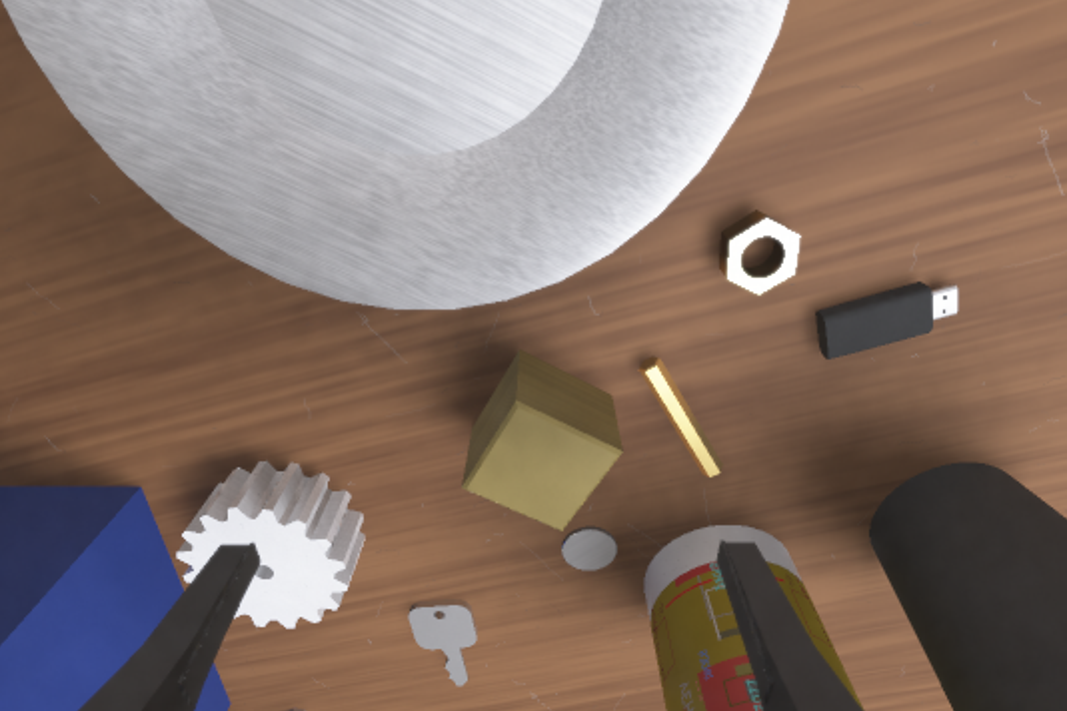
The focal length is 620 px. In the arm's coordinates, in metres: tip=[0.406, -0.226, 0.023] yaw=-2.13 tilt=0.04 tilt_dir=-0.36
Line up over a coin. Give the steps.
Coin: pixel (588, 548)
Spot straight below the gripper: (498, 445)
Error right in the picture ≈ 0.025 m
Error up in the picture ≈ -0.060 m
Picture right, in the arm's axes = (cos(yaw), sin(yaw)) = (cos(-2.13), sin(-2.13)) = (-0.531, -0.848)
Picture up, in the arm's axes = (-sin(yaw), cos(yaw)) = (0.848, -0.531)
Move = error right * picture right + error up * picture up = 0.025 * (-0.531, -0.848) + (-0.060) * (0.848, -0.531) = (-0.064, 0.011) m
Target = tip + move = (0.406, -0.226) + (-0.064, 0.011) = (0.342, -0.215) m
Length of the move = sqrt((-0.064)^2 + 0.011^2) = 0.065 m
Lined up before moving (within 0.02 m)? 0.065 >= 0.02, so no
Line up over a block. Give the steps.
Block: pixel (542, 442)
Spot straight below the gripper: (498, 445)
Error right in the picture ≈ 0.010 m
Error up in the picture ≈ 0.001 m
Picture right, in the arm's axes = (cos(yaw), sin(yaw)) = (cos(-2.13), sin(-2.13)) = (-0.531, -0.848)
Picture up, in the arm's axes = (-sin(yaw), cos(yaw)) = (0.848, -0.531)
Move = error right * picture right + error up * picture up = 0.010 * (-0.531, -0.848) + 0.001 * (0.848, -0.531) = (-0.004, -0.009) m
Target = tip + move = (0.406, -0.226) + (-0.004, -0.009) = (0.402, -0.235) m
Length of the move = sqrt((-0.004)^2 + (-0.009)^2) = 0.010 m
Lined up before moving (within 0.02 m)? 0.010 < 0.02, so yes
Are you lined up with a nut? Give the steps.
Nut: pixel (772, 264)
Spot straight below the gripper: (498, 445)
Error right in the picture ≈ 0.067 m
Error up in the picture ≈ 0.036 m
Picture right, in the arm's axes = (cos(yaw), sin(yaw)) = (cos(-2.13), sin(-2.13)) = (-0.531, -0.848)
Picture up, in the arm's axes = (-sin(yaw), cos(yaw)) = (0.848, -0.531)
Move = error right * picture right + error up * picture up = 0.067 * (-0.531, -0.848) + 0.036 * (0.848, -0.531) = (-0.005, -0.076) m
Target = tip + move = (0.406, -0.226) + (-0.005, -0.076) = (0.401, -0.302) m
Length of the move = sqrt((-0.005)^2 + (-0.076)^2) = 0.076 m
Lined up (within 0.02 m)? 0.076 >= 0.02, so no
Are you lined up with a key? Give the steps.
Key: pixel (446, 632)
Spot straight below the gripper: (498, 445)
Error right in the picture ≈ -0.025 m
Error up in the picture ≈ -0.100 m
Picture right, in the arm's axes = (cos(yaw), sin(yaw)) = (cos(-2.13), sin(-2.13)) = (-0.531, -0.848)
Picture up, in the arm's axes = (-sin(yaw), cos(yaw)) = (0.848, -0.531)
Move = error right * picture right + error up * picture up = -0.025 * (-0.531, -0.848) + (-0.100) * (0.848, -0.531) = (-0.072, 0.074) m
Target = tip + move = (0.406, -0.226) + (-0.072, 0.074) = (0.334, -0.152) m
Length of the move = sqrt((-0.072)^2 + 0.074^2) = 0.103 m
Lined up (within 0.02 m)? 0.103 >= 0.02, so no
